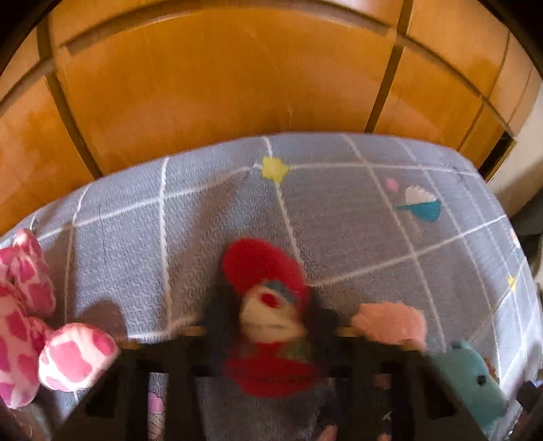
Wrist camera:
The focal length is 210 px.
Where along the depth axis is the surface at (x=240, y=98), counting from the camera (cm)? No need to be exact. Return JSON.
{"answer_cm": 18}
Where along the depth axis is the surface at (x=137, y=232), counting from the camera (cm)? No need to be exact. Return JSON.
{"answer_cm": 12}
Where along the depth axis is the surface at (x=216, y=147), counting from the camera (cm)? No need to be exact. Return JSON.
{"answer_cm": 16}
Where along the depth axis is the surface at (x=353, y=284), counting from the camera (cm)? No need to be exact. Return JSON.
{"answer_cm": 12}
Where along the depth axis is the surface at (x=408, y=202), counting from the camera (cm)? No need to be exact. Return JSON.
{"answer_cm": 15}
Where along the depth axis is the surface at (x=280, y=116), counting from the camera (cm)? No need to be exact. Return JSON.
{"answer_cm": 21}
